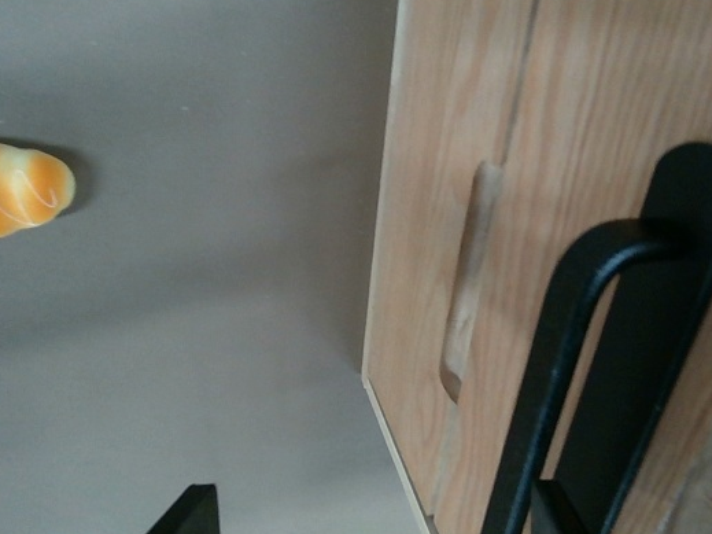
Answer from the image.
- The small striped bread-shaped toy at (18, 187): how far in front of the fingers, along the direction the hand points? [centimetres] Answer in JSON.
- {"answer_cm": 14.0}
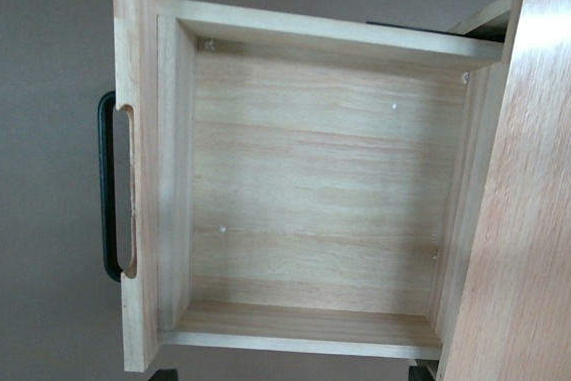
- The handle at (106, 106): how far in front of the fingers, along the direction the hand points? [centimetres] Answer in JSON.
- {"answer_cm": 17.6}
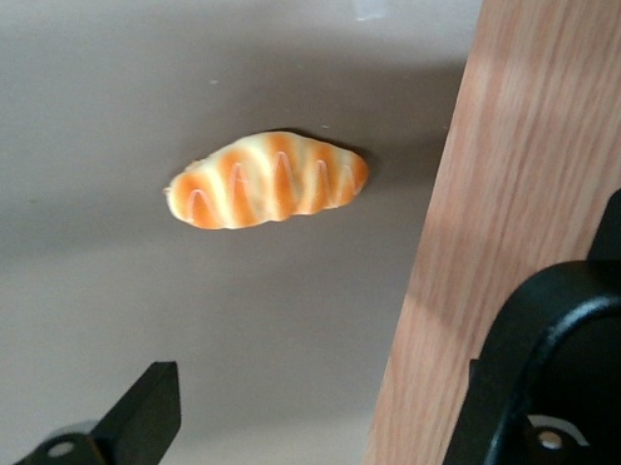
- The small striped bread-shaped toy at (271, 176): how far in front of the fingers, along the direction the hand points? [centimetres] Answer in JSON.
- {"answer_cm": 15.8}
